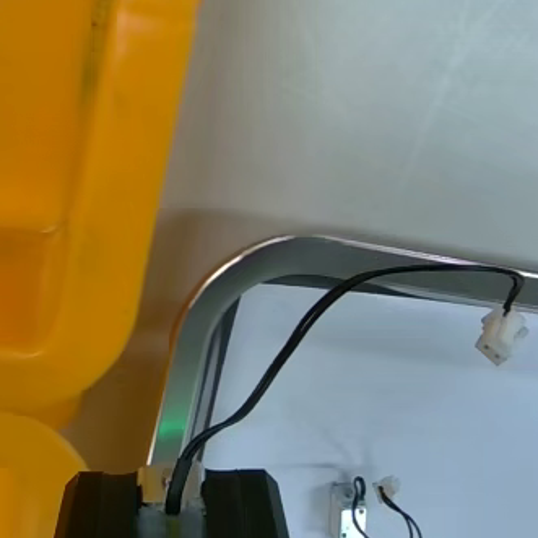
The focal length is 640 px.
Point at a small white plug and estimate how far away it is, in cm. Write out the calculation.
Position in the image: (499, 332)
Edge pixels: (483, 319), (515, 344)
Apparent size = sqrt((515 - 483)^2 + (344 - 319)^2) = 41 px
True size: about 1.5 cm
Depth = focal length * true size / apparent size = 640 * 1.5 / 41 = 23.4 cm
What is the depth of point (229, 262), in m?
0.182
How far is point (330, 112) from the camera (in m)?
0.204
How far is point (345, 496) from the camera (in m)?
0.237
